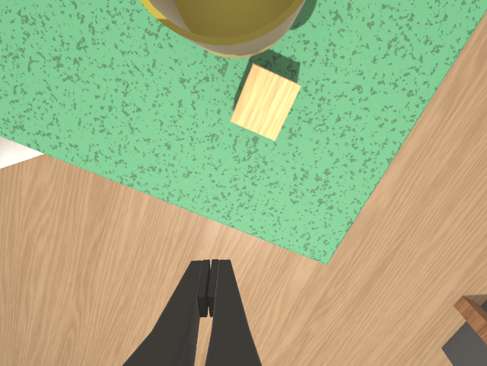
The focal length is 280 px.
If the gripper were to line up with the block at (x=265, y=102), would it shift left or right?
right

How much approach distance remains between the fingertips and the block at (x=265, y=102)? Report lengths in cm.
12.2 cm

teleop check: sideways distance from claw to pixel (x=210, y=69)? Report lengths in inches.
left: 0.4 in

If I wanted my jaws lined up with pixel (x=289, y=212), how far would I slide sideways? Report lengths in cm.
right: 5.3 cm

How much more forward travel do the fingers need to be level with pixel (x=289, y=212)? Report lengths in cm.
13.8 cm

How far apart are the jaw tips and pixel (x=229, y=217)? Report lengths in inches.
6.2 in

